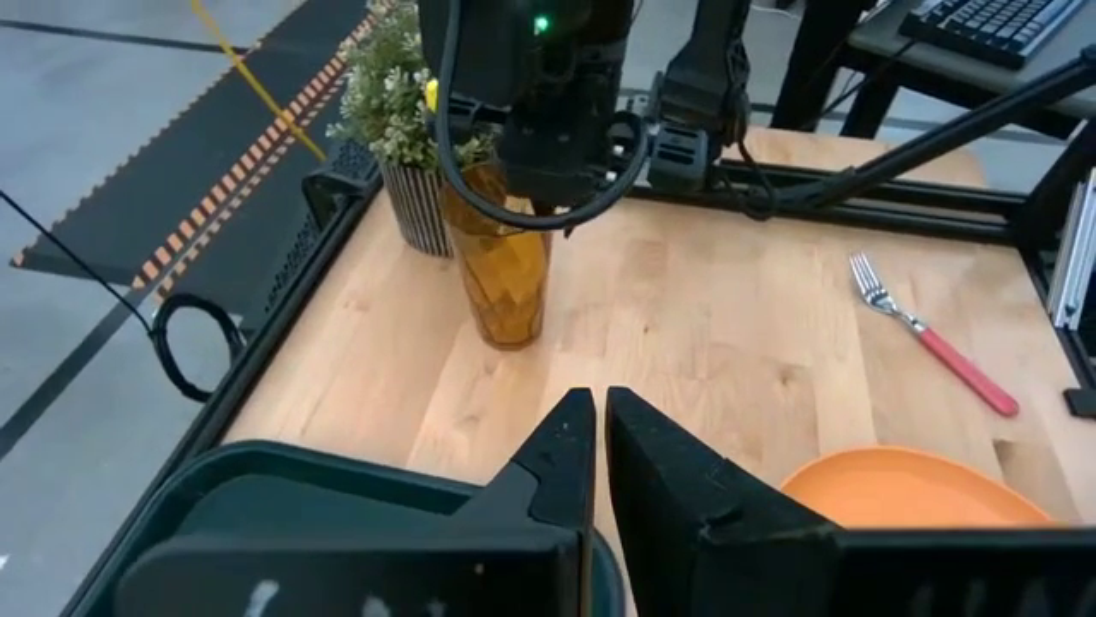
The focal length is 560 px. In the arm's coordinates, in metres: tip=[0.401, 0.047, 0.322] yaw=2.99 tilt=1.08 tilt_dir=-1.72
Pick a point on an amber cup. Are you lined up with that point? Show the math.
Amber cup: at (511, 281)
Spot straight below the gripper: below the picture
Error right in the picture: about -0.045 m
Error up in the picture: about 0.256 m
Picture right, in the arm's axes = (cos(yaw), sin(yaw)) = (cos(2.99), sin(2.99)) = (-0.989, 0.151)
Picture up, in the arm's axes = (-sin(yaw), cos(yaw)) = (-0.151, -0.989)
Move = error right * picture right + error up * picture up = -0.045 * (-0.989, 0.151) + 0.256 * (-0.151, -0.989) = (0.006, -0.260) m
Goal = tip + move = (0.401, 0.047) + (0.006, -0.260) = (0.407, -0.213) m
Distance to move = sqrt(0.006^2 + (-0.260)^2) = 0.260 m
Lined up (within 0.02 m)? 0.260 >= 0.02, so no
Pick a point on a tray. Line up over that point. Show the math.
Tray: at (257, 497)
Spot straight below the gripper: below the picture
Error right in the picture: about -0.238 m
Error up in the picture: about 0.117 m
Picture right, in the arm's axes = (cos(yaw), sin(yaw)) = (cos(2.99), sin(2.99)) = (-0.989, 0.151)
Picture up, in the arm's axes = (-sin(yaw), cos(yaw)) = (-0.151, -0.989)
Move = error right * picture right + error up * picture up = -0.238 * (-0.989, 0.151) + 0.117 * (-0.151, -0.989) = (0.218, -0.152) m
Goal = tip + move = (0.401, 0.047) + (0.218, -0.152) = (0.619, -0.105) m
Distance to move = sqrt(0.218^2 + (-0.152)^2) = 0.266 m
Lined up before the move (within 0.02 m)? 0.266 >= 0.02, so no
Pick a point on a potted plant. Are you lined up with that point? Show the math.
Potted plant: at (403, 119)
Spot straight below the gripper: below the picture
Error right in the picture: about -0.134 m
Error up in the picture: about 0.362 m
Picture right, in the arm's axes = (cos(yaw), sin(yaw)) = (cos(2.99), sin(2.99)) = (-0.989, 0.151)
Picture up, in the arm's axes = (-sin(yaw), cos(yaw)) = (-0.151, -0.989)
Move = error right * picture right + error up * picture up = -0.134 * (-0.989, 0.151) + 0.362 * (-0.151, -0.989) = (0.078, -0.378) m
Goal = tip + move = (0.401, 0.047) + (0.078, -0.378) = (0.479, -0.331) m
Distance to move = sqrt(0.078^2 + (-0.378)^2) = 0.386 m
Lined up (within 0.02 m)? 0.386 >= 0.02, so no
